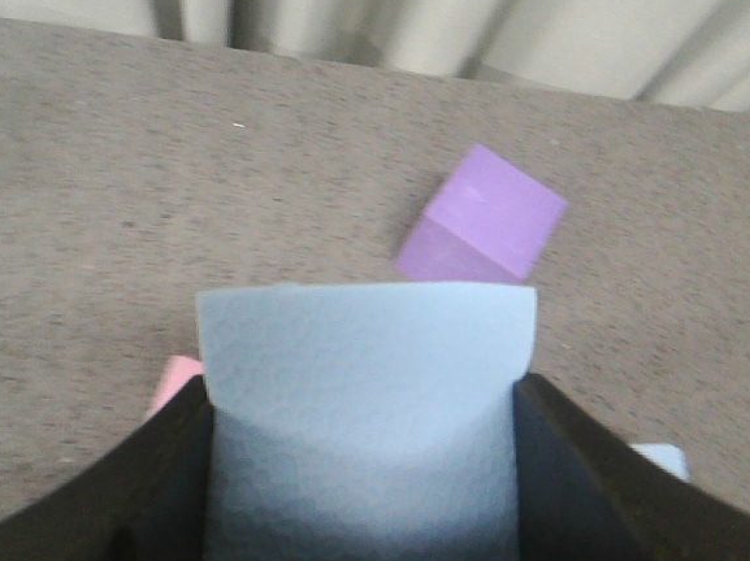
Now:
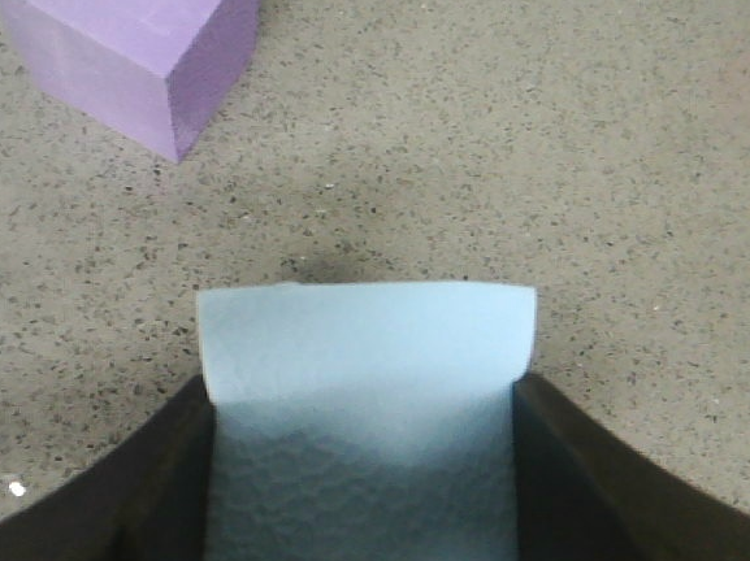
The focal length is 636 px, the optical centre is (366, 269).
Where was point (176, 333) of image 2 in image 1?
hidden
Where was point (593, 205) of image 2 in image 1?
[744, 380]
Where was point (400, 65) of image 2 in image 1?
[607, 269]
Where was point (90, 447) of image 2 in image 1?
hidden
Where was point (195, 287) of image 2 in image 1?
hidden
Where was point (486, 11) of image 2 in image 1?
[659, 236]
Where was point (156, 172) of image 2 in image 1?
hidden
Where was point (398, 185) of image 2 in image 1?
[612, 351]
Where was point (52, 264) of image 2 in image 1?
hidden
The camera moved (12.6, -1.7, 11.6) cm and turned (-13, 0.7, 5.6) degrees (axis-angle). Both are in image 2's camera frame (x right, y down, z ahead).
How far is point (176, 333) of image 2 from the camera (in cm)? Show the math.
In image 1: hidden, so can't triangulate
Depth by eye ~ 22.5 cm
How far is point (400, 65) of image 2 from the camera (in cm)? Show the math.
In image 1: (607, 269)
Lens distortion: small
With the camera's turn undone = (607, 269) rotated by (13, -0.7, -5.6) degrees = (597, 99)
Parallax in x = 597 - 400 = 197 px
Pixels from centre = 597 - 366 = 231 px
Depth = (focal length * move right - pixels from centre * move ahead) / parallax = (636 * 12.6 - 231 * 11.6) / 197 = (8013.6 - 2679.6) / 197 = 5334 / 197 = 27.1 cm
